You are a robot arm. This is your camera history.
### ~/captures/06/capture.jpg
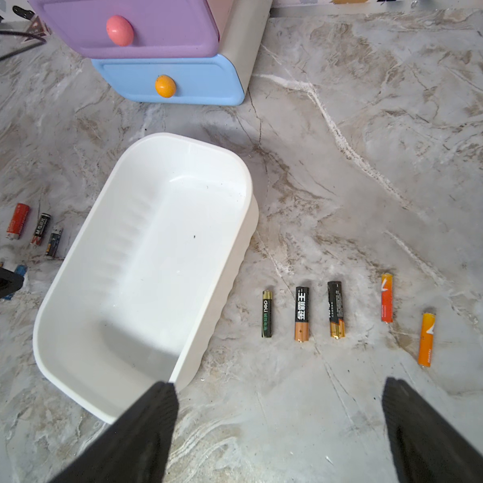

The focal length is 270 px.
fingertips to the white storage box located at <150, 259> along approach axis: 8.7 inches
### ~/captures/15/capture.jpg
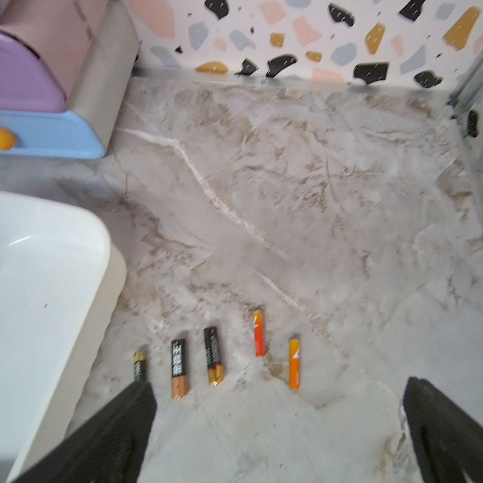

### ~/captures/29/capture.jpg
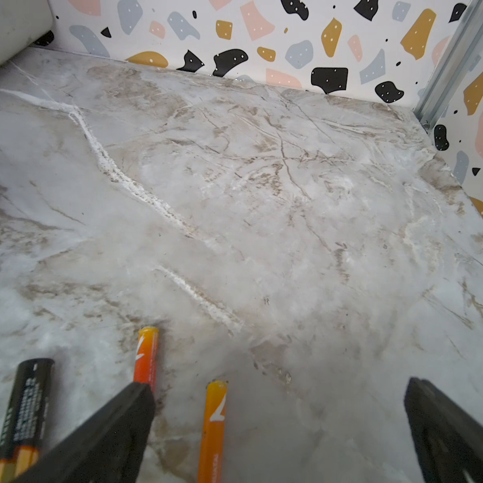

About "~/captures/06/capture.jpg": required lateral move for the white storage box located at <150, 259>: left
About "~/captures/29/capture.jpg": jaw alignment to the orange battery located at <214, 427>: left: 1.3 inches, down: 1.7 inches
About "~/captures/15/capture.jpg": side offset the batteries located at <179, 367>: left: 3.9 inches
